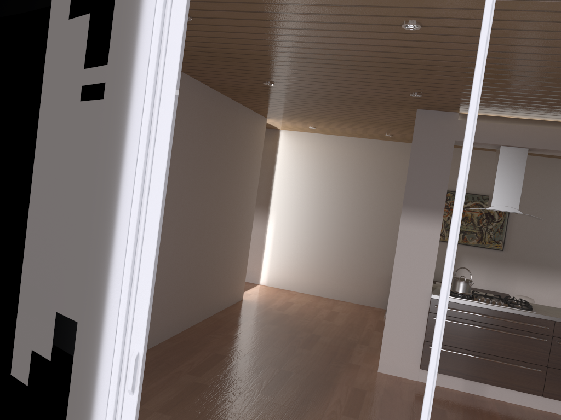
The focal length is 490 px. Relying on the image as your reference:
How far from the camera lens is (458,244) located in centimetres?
750

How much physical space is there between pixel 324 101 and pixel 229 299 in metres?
3.07

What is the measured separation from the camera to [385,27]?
2.66 m

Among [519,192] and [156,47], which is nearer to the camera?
[156,47]

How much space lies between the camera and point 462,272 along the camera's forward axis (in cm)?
750

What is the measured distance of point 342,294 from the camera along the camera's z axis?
8033mm

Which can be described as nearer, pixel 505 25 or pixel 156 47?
pixel 156 47

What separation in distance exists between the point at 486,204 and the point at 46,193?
268 inches

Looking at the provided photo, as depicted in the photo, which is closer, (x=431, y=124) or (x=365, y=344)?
(x=431, y=124)

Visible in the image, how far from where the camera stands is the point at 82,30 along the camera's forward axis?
6.15 feet

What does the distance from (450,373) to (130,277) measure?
3.87 metres

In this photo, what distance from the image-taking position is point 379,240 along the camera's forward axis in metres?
7.85

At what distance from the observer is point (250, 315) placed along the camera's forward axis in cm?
641

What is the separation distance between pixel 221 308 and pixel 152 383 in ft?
8.01

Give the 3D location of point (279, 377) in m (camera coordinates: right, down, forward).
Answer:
(-0.01, 1.55, 4.50)

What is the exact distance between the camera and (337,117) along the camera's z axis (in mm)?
6115

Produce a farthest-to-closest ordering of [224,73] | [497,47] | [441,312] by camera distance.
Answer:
1. [224,73]
2. [497,47]
3. [441,312]

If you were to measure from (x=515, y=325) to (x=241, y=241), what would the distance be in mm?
3622

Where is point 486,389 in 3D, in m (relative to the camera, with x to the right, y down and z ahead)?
(1.99, 1.74, 4.69)

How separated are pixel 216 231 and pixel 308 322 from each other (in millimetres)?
1777

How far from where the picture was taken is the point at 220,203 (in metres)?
5.92

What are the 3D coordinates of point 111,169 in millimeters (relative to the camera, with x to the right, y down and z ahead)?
(-643, -155, 1847)

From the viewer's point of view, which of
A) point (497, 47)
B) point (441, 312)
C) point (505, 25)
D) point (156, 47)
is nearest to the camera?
point (441, 312)
